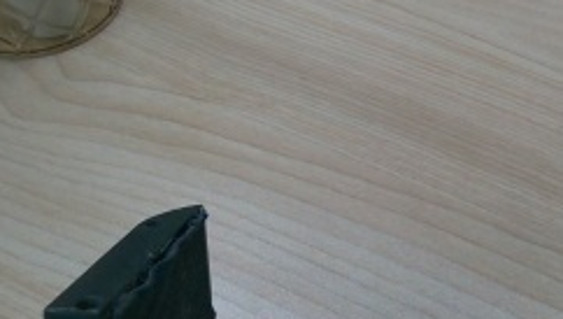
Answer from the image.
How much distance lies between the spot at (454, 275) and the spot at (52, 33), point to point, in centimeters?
About 18.5 centimetres.

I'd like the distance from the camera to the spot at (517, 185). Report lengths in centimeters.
About 16.5 centimetres.

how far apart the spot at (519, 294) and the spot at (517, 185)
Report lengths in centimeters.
About 4.1 centimetres.

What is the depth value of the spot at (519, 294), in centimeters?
About 14.1 centimetres.

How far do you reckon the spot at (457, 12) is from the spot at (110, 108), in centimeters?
About 15.2 centimetres.

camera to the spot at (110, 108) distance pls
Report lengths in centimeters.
About 20.7 centimetres.

